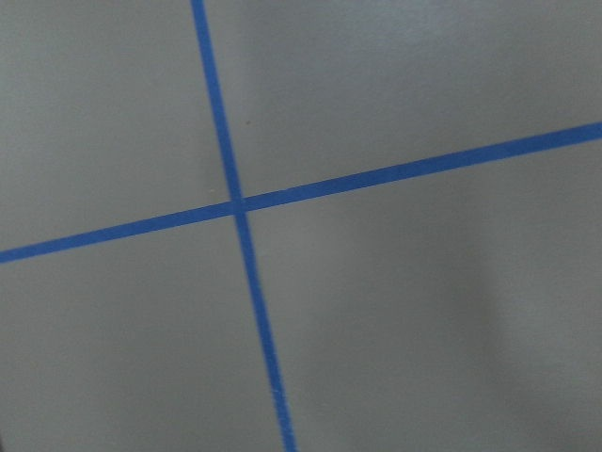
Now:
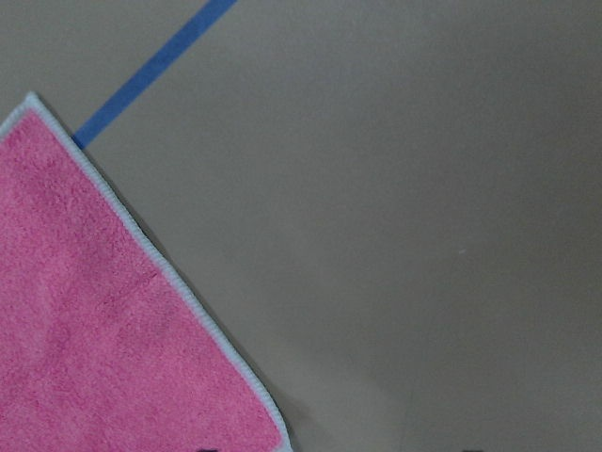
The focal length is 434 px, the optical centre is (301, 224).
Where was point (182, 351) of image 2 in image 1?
out of view
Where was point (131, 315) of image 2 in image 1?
out of view
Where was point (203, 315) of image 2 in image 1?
out of view
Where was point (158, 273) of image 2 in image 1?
out of view
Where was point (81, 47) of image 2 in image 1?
out of view
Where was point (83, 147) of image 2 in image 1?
out of view
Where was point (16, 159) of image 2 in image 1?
out of view
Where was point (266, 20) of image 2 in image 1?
[82, 271]
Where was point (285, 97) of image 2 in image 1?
[75, 315]
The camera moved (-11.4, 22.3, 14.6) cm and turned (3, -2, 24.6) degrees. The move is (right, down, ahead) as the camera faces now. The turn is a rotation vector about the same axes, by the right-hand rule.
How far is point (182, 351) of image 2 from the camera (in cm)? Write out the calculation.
Match in image 1: out of view, so can't triangulate
Depth by eye ~ 23.6 cm
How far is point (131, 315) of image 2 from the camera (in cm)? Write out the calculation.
Match in image 1: out of view, so can't triangulate
Depth by eye ~ 24.1 cm
